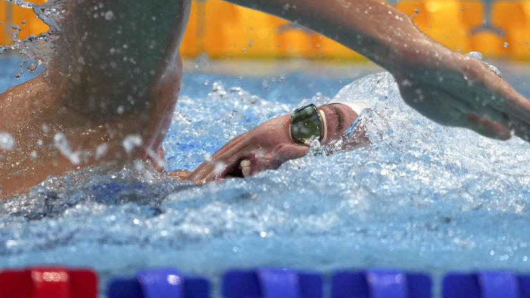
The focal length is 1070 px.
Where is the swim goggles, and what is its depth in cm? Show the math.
Position in the image: (307, 124)
Edges: (301, 143), (312, 104)
Apparent span = sqrt((312 - 301)**2 + (143 - 104)**2) = 41 px
True span ~ 4.5 cm
Depth = focal length * true span / apparent span = 1070 * 4.5 / 41 = 117.4 cm
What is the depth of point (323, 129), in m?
1.189
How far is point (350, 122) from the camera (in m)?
1.224
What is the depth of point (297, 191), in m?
1.024
